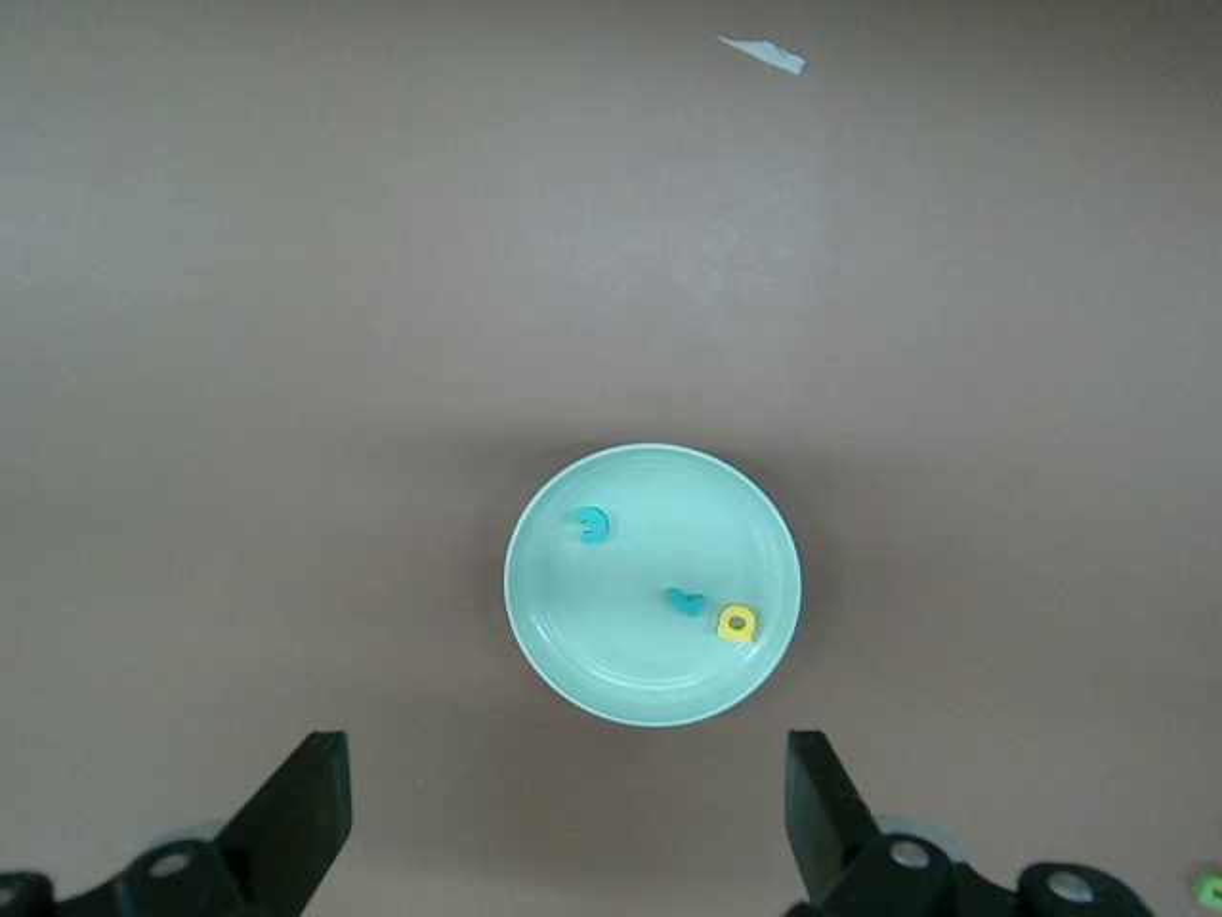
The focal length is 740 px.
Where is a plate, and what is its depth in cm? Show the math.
Pixel: (646, 554)
Edges: (505, 584), (799, 584)
Apparent size = 799 − 505 = 294 px
Real size ≈ 19.6 cm
Depth = focal length × real size ÷ apparent size = 740 × 19.6 ÷ 294 = 49.3 cm
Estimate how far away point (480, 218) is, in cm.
48.4
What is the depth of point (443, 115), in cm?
47.4
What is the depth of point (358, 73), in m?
0.473
